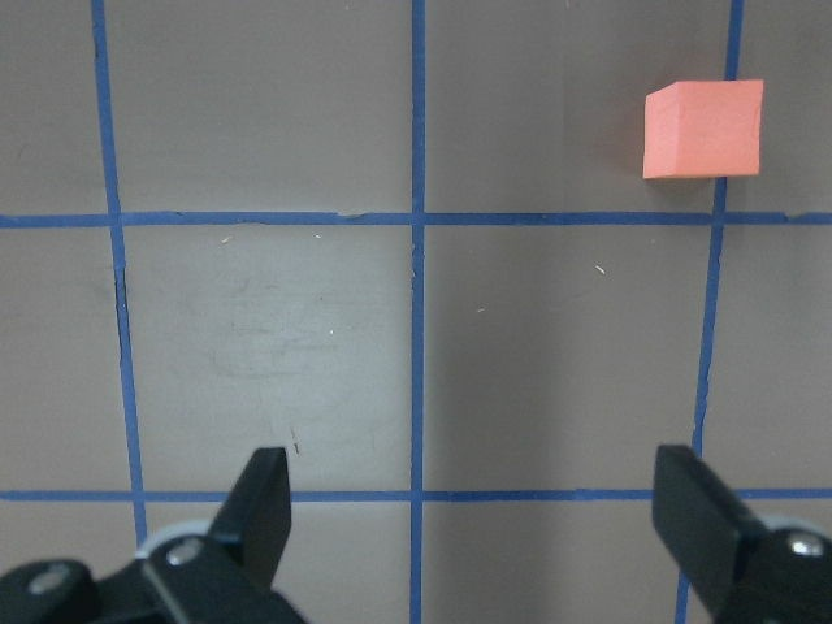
1. Is the orange block at [700, 124] rightward of where the gripper currently is? (Y/N)
Y
2. What's the approach distance from the fingertips to the orange block at [700, 124]? Report lengths in mm. Just the number.
295
3. Quick one: in the hand's frame, is the orange block at [700, 124] up or down from the tool line, and how far? Report lengths in mm. Just the number. Count up as positive.
+110
